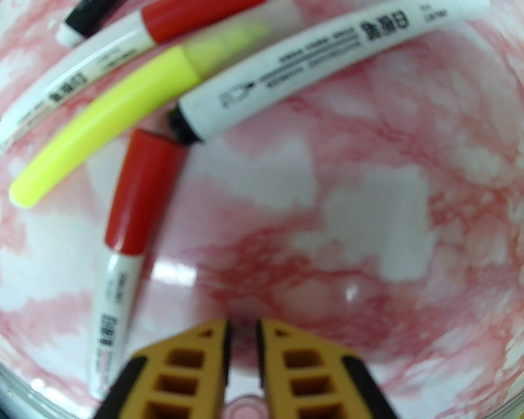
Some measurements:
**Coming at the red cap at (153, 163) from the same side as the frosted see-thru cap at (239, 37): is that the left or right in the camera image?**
Right

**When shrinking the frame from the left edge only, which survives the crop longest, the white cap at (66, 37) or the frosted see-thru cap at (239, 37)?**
The frosted see-thru cap

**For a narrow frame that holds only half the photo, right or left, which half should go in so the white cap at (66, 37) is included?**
Left

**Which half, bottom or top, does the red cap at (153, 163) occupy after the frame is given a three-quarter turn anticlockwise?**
Top

